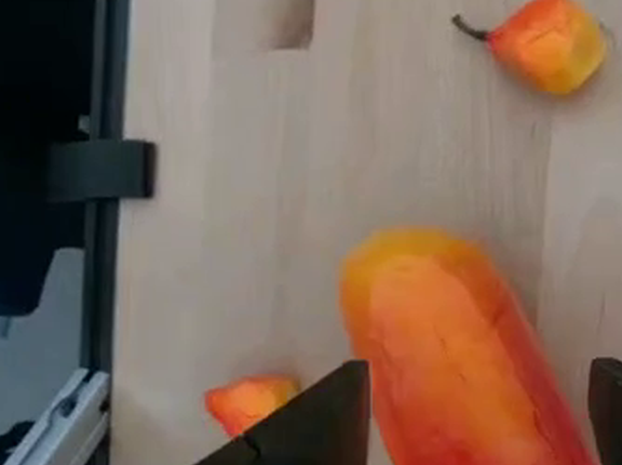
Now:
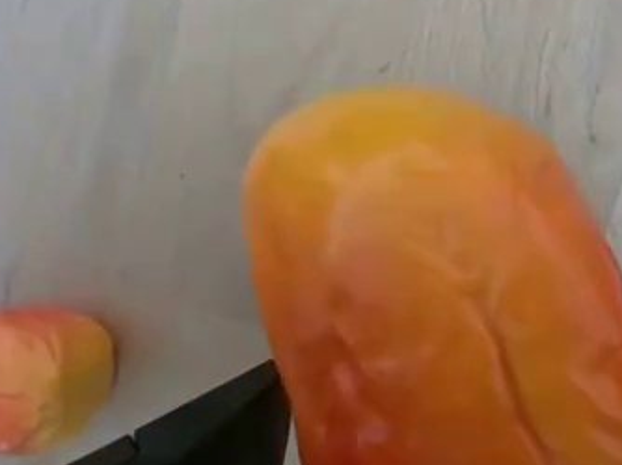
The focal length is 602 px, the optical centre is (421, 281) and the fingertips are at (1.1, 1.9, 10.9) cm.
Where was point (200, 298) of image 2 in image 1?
[336, 355]
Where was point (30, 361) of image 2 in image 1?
[263, 398]
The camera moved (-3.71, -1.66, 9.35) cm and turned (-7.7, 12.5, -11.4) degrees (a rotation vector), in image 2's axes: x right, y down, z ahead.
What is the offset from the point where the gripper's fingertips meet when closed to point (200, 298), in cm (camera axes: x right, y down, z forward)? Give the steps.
Same point in image 1: (336, 355)
Lens distortion: small
Without the rotation = (336, 355) rotated by (7.7, -12.5, 11.4) degrees = (191, 243)
Shift in y = 243 - 298 = -55 px
Pixels from centre = 243 - 281 = -38 px
Depth = (focal length × move down - pixels from centre × move ahead) / shift = (602 × (-1.66) - (-38) × 9.35) / (-55) = (-999.32 - (-355.3)) / (-55) = -644.02 / (-55) = 11.7 cm
Right of the camera = (x - centre x) × depth / focal length = (200 - 421) × 11.7 / 602 = -4.3 cm
Down from the camera = (y - centre y) × depth / focal length = (298 - 281) × 11.7 / 602 = 0.3 cm
Offset = (right, down, depth) - fingertips = (-4.3, 0.3, 11.7) - (1.1, 1.9, 10.9) = (-5.4, -1.6, 0.8) cm
Is that point where the fingertips would close? no
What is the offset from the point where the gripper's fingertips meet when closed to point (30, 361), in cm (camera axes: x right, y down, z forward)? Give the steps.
Same point in image 1: (263, 398)
Lens distortion: small
Without the rotation = (263, 398) rotated by (7.7, -12.5, 11.4) degrees = (102, 273)
Shift in y = 273 - 361 = -88 px
Pixels from centre = 273 - 281 = -8 px
Depth = (focal length × move down - pixels from centre × move ahead) / shift = (602 × (-1.66) - (-8) × 9.35) / (-88) = (-999.32 - (-74.8)) / (-88) = -924.52 / (-88) = 10.5 cm
Right of the camera = (x - centre x) × depth / focal length = (30 - 421) × 10.5 / 602 = -6.8 cm
Down from the camera = (y - centre y) × depth / focal length = (361 - 281) × 10.5 / 602 = 1.4 cm
Offset = (right, down, depth) - fingertips = (-6.8, 1.4, 10.5) - (1.1, 1.9, 10.9) = (-7.9, -0.5, -0.4) cm
Is that point where the fingertips would close? no
